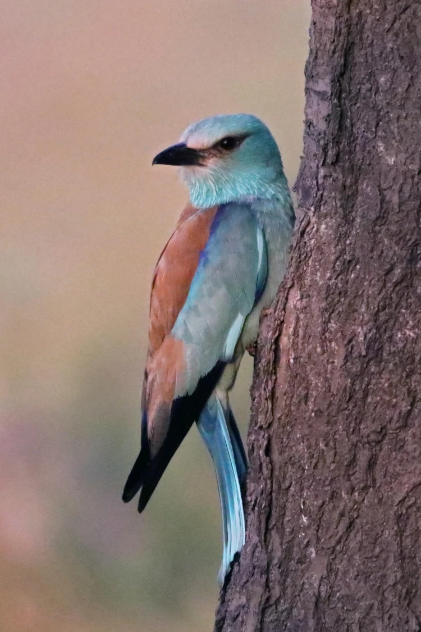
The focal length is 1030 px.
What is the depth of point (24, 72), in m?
0.770
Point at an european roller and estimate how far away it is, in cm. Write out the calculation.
Pixel: (211, 303)
Edge pixels: (221, 581), (239, 117)
Size in pixels = √((239 − 221)² + (581 − 117)²) = 464 px
Physical size ≈ 28.0 cm
Distance from the camera = focal length × physical size ÷ size in pixels = 1030 × 28.0 ÷ 464 = 62.2 cm
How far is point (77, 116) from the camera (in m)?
0.769
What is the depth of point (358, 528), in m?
0.546
